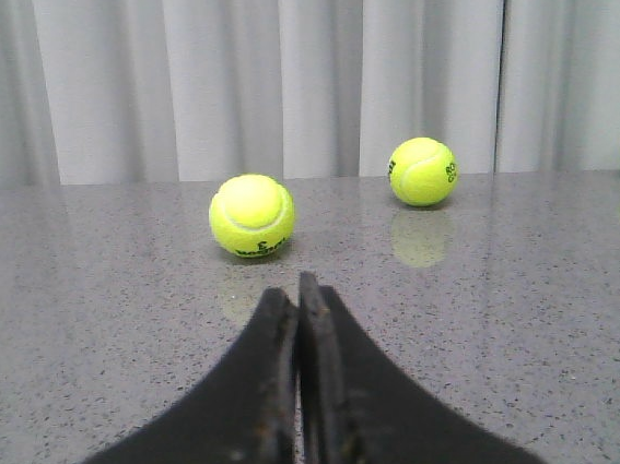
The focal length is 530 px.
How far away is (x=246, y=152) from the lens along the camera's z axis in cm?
67.5

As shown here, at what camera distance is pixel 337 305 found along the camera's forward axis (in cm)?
10.9

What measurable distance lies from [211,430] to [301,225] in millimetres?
430

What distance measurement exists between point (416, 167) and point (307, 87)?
7.63 inches

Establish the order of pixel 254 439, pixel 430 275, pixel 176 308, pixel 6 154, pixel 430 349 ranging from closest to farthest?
pixel 254 439 → pixel 430 349 → pixel 176 308 → pixel 430 275 → pixel 6 154

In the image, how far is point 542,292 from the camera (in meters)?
0.360

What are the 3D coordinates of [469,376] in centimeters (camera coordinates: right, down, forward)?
(8.1, 7.3, 28.2)

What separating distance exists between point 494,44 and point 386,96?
131 mm

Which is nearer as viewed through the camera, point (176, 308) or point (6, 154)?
point (176, 308)

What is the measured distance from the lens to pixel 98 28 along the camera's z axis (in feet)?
2.019

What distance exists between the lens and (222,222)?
0.403 m

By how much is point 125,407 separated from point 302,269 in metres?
0.173

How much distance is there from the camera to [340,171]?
67.2cm

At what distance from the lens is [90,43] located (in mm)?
617

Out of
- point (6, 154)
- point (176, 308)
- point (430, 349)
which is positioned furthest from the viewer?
point (6, 154)

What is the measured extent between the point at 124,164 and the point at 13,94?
159 millimetres

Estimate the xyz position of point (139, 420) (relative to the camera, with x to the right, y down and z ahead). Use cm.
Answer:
(-8.1, 8.9, 25.9)

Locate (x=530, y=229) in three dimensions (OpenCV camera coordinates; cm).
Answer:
(18.6, -0.2, 46.1)

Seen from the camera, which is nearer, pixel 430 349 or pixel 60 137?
pixel 430 349

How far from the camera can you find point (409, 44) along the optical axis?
615 millimetres

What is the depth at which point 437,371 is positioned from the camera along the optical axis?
0.286 m

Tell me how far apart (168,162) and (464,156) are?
366 mm

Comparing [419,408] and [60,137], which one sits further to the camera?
[60,137]
